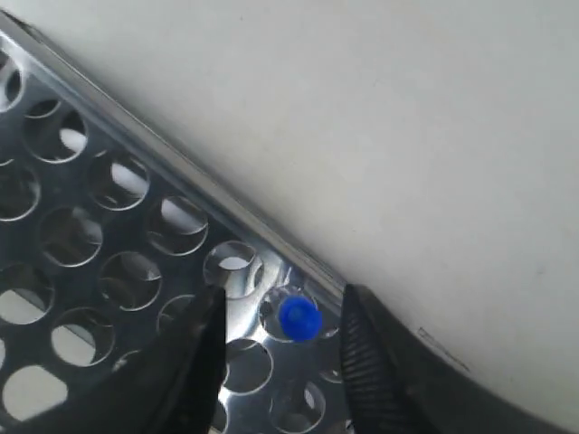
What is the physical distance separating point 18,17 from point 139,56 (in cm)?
6.2

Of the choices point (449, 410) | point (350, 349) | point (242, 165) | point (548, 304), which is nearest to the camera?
point (449, 410)

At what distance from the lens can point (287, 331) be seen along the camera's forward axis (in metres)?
0.132

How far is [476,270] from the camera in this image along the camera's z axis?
26.8 centimetres

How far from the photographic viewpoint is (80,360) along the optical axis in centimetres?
16.2

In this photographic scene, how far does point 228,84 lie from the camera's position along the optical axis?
0.797ft

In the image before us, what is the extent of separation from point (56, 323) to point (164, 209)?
0.055 m

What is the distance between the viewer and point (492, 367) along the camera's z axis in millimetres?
274

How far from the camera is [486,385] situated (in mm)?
275

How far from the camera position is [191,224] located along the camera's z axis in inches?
6.32

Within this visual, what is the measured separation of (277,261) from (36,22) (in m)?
0.181

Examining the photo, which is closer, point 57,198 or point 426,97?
point 57,198

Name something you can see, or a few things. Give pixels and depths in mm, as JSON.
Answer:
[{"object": "blue cap", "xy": [298, 316], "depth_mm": 131}]

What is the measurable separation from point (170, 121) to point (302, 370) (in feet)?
0.481

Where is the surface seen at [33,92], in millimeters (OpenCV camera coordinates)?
(-85, -35, 150)

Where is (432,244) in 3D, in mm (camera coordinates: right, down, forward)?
(85, 27, 264)

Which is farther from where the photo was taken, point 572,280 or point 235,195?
point 572,280

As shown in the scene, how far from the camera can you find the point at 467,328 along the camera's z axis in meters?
0.270
